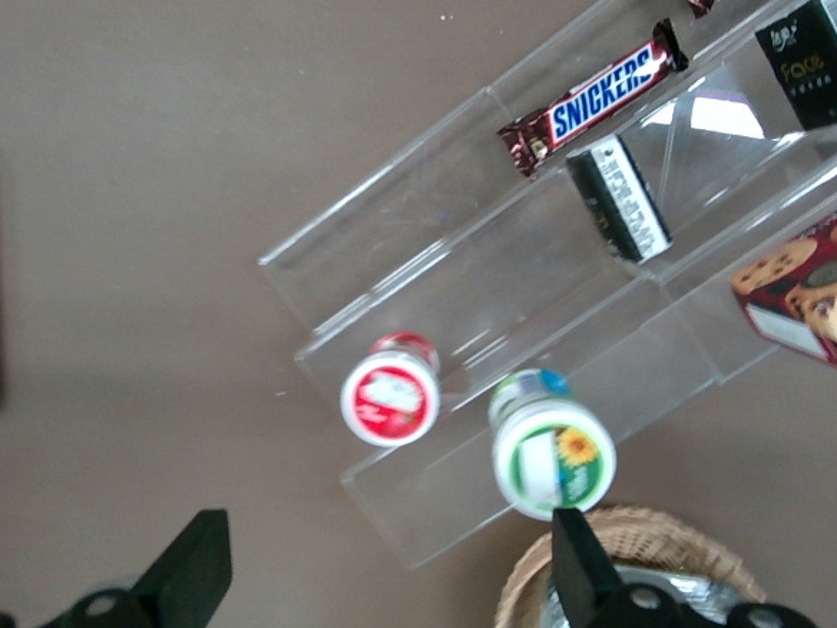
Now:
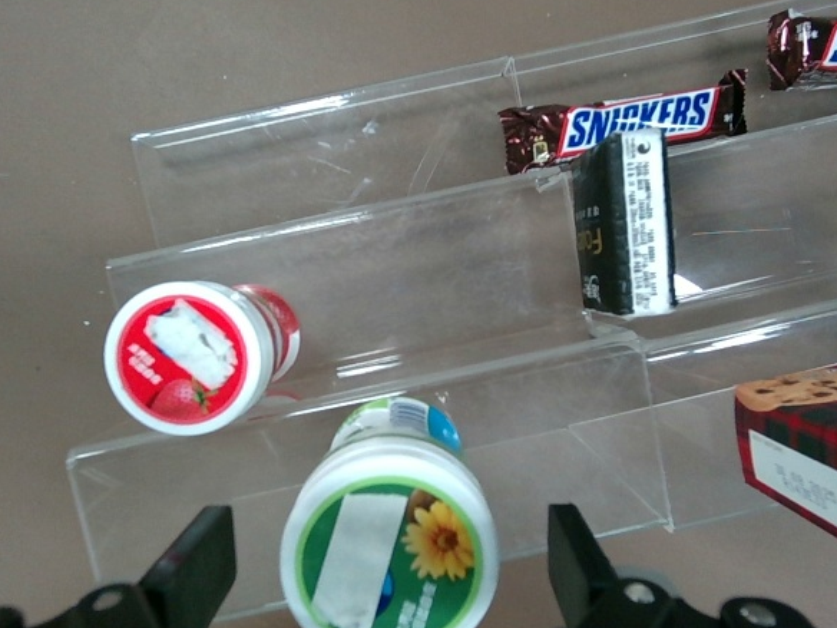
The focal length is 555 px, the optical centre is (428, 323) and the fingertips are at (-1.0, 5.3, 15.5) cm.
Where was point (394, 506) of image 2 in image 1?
[545, 439]
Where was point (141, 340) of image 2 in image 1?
[363, 402]
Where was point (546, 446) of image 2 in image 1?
[621, 363]
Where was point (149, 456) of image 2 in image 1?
[391, 460]
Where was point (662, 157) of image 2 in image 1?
[623, 151]
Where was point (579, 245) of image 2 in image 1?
[593, 220]
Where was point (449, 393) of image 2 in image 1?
[547, 356]
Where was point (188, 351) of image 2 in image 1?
[391, 398]
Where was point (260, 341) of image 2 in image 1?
[428, 375]
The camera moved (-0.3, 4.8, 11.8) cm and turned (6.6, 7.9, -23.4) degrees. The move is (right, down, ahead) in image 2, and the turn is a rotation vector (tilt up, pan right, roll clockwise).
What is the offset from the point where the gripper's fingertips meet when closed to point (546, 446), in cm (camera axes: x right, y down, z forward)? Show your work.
Same point in image 1: (621, 363)
Lens distortion: small
Corrected for the turn = (621, 363) rotated by (-6.6, -7.9, 23.4) degrees = (500, 482)
Disparity in x = 500 − 546 = -46 px
Pixels from centre = 500 − 428 = 72 px
Depth = (focal length × move right − pixels from centre × move ahead) ÷ disparity = (555 × (-0.3) − 72 × 11.8) ÷ (-46) = (-166.5 − 849.6) ÷ (-46) = -1016.1 ÷ (-46) = 22.1 cm
Right of the camera = (x − centre x) × depth ÷ focal length = (546 − 428) × 22.1 ÷ 555 = 4.7 cm
Down from the camera = (y − centre y) × depth ÷ focal length = (446 − 323) × 22.1 ÷ 555 = 4.9 cm
From the fingertips = (right, down, depth) − fingertips = (4.7, 4.9, 22.1) − (-1.0, 5.3, 15.5) = (5.7, -0.4, 6.6) cm
If I closed now, would that point be between the fingertips? no
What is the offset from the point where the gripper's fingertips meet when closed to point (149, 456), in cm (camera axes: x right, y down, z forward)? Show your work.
Same point in image 1: (391, 460)
Lens distortion: small
Corrected for the turn = (391, 460) rotated by (-6.6, -7.9, 23.4) degrees = (244, 489)
Disparity in x = 244 − 149 = 95 px
Pixels from centre = 244 − 428 = -184 px
Depth = (focal length × move right − pixels from centre × move ahead) ÷ disparity = (555 × (-0.3) − (-184) × 11.8) ÷ 95 = (-166.5 − (-2171.2)) ÷ 95 = 2004.7 ÷ 95 = 21.1 cm
Right of the camera = (x − centre x) × depth ÷ focal length = (149 − 428) × 21.1 ÷ 555 = -10.6 cm
Down from the camera = (y − centre y) × depth ÷ focal length = (456 − 323) × 21.1 ÷ 555 = 5.1 cm
From the fingertips = (right, down, depth) − fingertips = (-10.6, 5.1, 21.1) − (-1.0, 5.3, 15.5) = (-9.6, -0.2, 5.6) cm
If I closed now, would that point be between the fingertips? no
